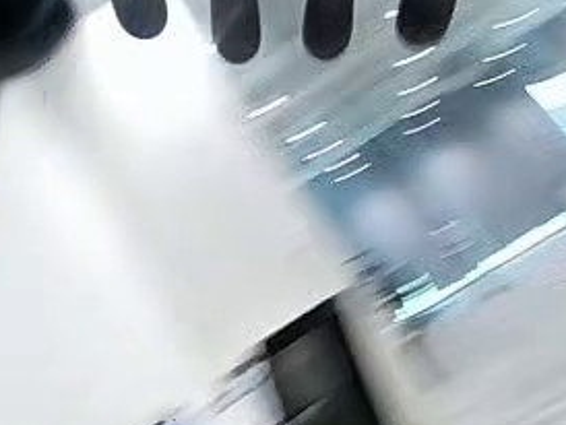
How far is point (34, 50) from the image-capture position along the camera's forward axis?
0.215ft

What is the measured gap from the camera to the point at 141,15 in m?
0.174

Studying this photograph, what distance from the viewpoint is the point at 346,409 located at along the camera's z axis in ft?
3.668

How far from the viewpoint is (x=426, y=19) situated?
6.85 inches
